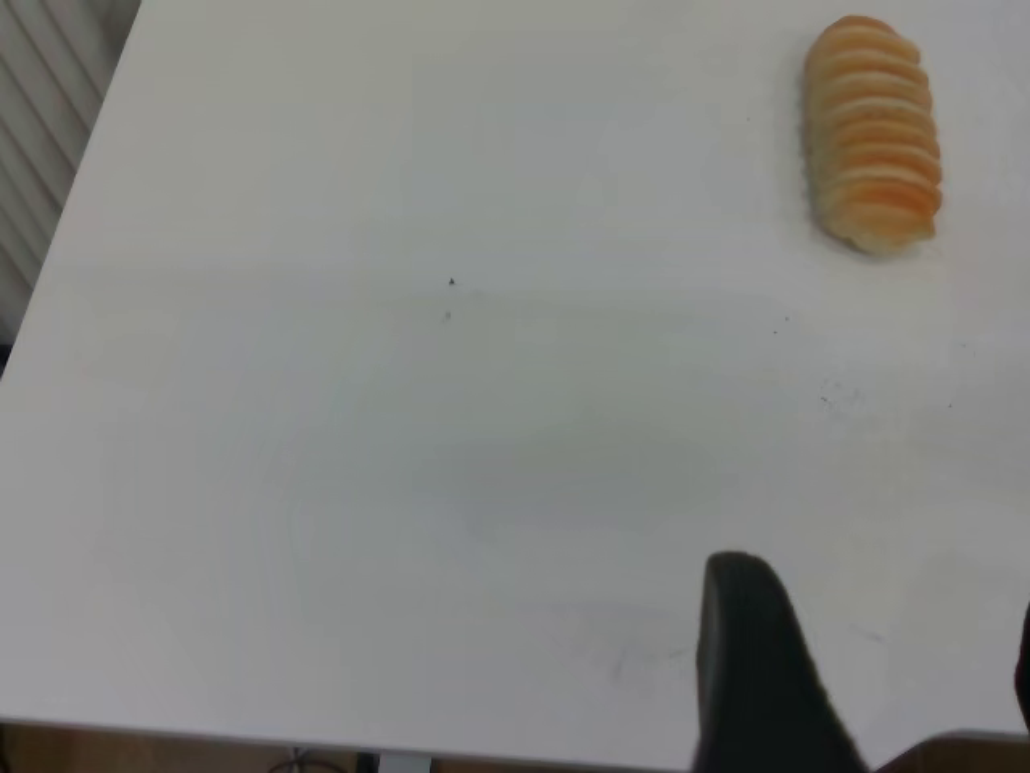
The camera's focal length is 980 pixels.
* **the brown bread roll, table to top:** 40mm
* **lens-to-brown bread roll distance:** 493mm
